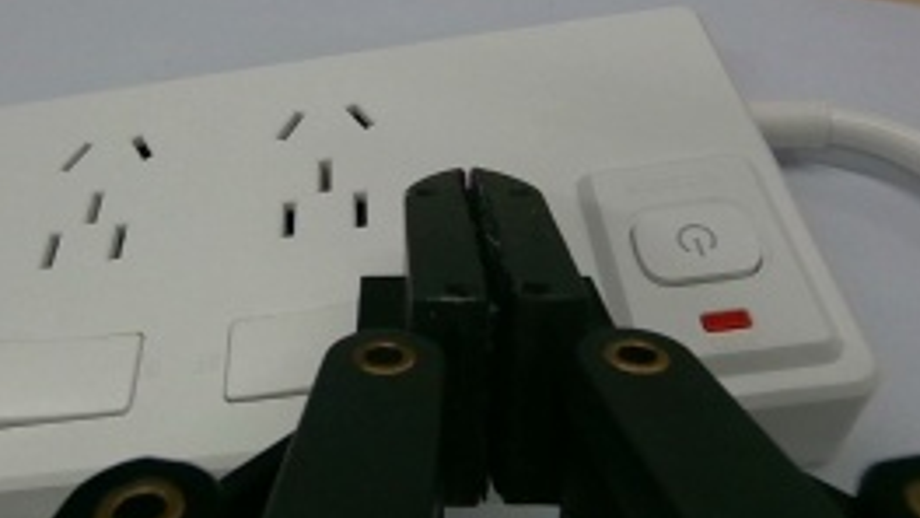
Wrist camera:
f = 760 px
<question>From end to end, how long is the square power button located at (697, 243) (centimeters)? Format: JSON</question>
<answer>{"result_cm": 1.8}</answer>
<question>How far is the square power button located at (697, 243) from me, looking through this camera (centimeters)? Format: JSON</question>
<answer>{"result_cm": 11.5}</answer>
